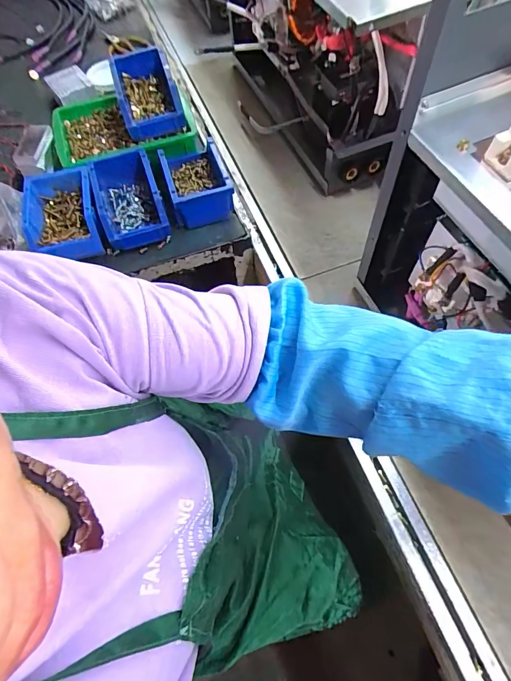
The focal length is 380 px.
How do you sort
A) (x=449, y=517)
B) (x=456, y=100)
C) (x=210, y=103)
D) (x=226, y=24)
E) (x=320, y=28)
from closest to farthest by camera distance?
(x=456, y=100)
(x=449, y=517)
(x=320, y=28)
(x=210, y=103)
(x=226, y=24)

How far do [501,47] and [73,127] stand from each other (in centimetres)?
70.4

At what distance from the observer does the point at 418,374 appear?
0.224 m

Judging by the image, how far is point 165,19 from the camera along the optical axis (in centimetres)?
107.3

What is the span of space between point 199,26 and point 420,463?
123.1 centimetres

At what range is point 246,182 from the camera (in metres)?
0.749

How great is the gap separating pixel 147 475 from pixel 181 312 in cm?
10.4

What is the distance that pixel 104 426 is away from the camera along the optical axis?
0.737 ft

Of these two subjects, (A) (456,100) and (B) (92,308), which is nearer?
(B) (92,308)

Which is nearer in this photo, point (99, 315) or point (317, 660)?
point (99, 315)

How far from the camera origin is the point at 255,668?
0.962m

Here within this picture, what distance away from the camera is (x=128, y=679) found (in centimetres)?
21.0

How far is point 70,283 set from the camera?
221mm

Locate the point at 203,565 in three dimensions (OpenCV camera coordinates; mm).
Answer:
(-39, 166, 280)

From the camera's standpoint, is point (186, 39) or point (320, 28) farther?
point (186, 39)

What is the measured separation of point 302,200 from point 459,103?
0.353 meters

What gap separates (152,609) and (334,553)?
1.268 feet

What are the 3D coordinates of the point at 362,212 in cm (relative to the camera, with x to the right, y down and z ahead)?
(18.9, -22.6, 67.0)

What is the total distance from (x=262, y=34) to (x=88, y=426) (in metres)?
0.824

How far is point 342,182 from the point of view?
69.6 cm

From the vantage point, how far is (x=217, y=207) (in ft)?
2.097

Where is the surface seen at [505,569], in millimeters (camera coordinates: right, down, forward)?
(287, 263, 435)

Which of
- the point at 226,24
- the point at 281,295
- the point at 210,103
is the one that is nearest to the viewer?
the point at 281,295
